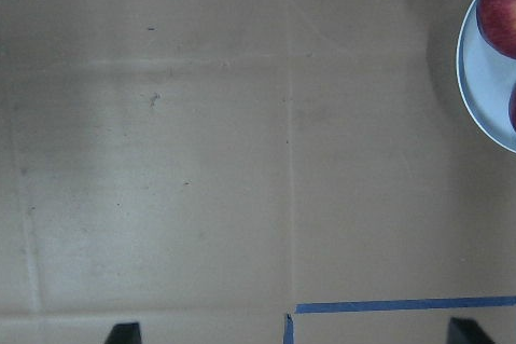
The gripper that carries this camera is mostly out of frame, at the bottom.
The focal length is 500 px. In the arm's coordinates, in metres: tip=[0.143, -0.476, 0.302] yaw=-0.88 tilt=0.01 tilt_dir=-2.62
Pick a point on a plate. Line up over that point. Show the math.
Plate: at (487, 76)
Spot straight below the gripper: (268, 176)
Error right in the picture ≈ 0.191 m
Error up in the picture ≈ 0.086 m
Picture right, in the arm's axes = (cos(yaw), sin(yaw)) = (cos(-0.88), sin(-0.88)) = (0.637, -0.771)
Picture up, in the arm's axes = (-sin(yaw), cos(yaw)) = (0.771, 0.637)
Move = error right * picture right + error up * picture up = 0.191 * (0.637, -0.771) + 0.086 * (0.771, 0.637) = (0.188, -0.092) m
New position = tip + move = (0.143, -0.476) + (0.188, -0.092) = (0.331, -0.568) m
Length of the move = sqrt(0.188^2 + (-0.092)^2) = 0.209 m
Lined up before moving (within 0.02 m)? 0.209 >= 0.02, so no
